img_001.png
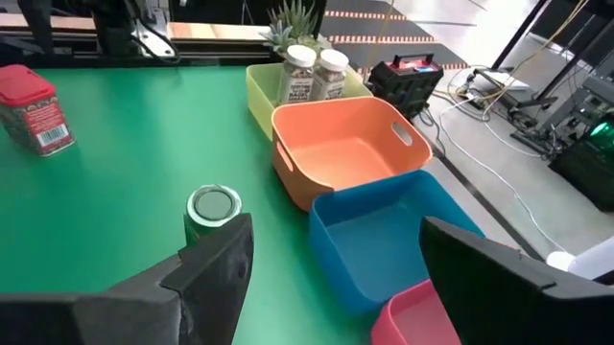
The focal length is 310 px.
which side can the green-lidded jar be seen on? left
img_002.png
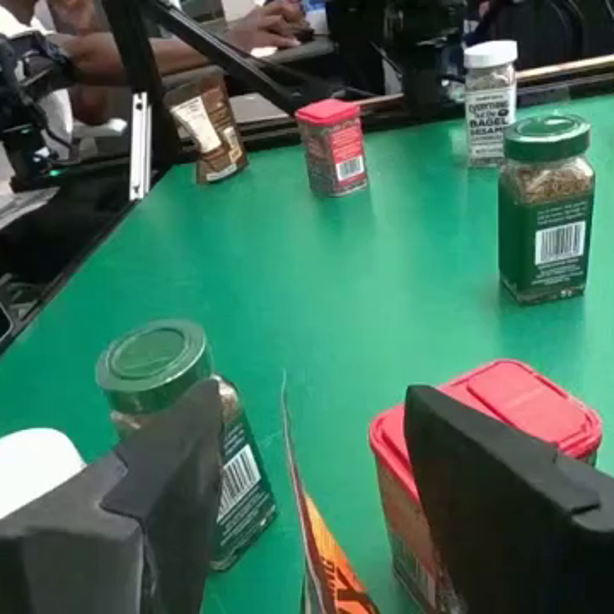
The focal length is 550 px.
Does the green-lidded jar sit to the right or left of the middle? right
